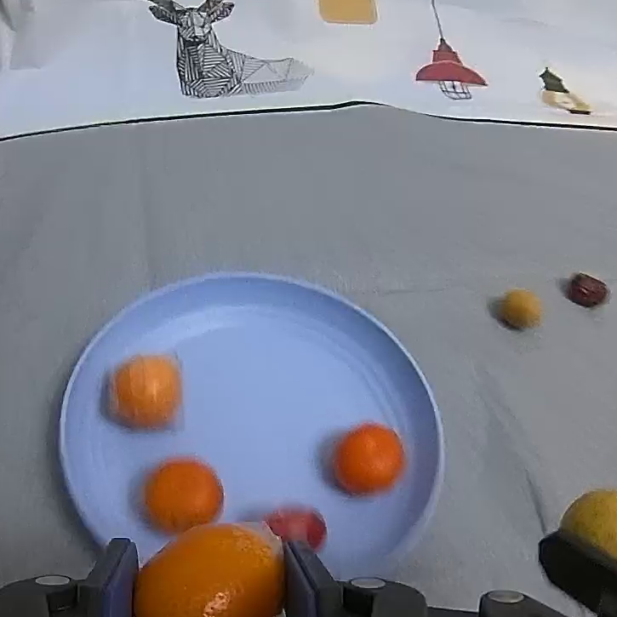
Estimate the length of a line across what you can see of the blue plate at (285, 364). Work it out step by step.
Physical size: about 20.3 cm
Edge pixels: (62, 404), (442, 438)
Size in pixels = sqrt((442 - 62)^2 + (438 - 404)^2) = 382 px
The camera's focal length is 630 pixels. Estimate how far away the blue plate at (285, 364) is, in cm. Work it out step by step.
Depth = focal length * physical size / size in pixels = 630 * 20.3 / 382 = 33.5 cm
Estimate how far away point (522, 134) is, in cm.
51.8
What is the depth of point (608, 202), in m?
0.475
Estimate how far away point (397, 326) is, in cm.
39.3
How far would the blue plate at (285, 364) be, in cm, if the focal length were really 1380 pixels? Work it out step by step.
Depth = focal length * physical size / size in pixels = 1380 * 20.3 / 382 = 73.3 cm
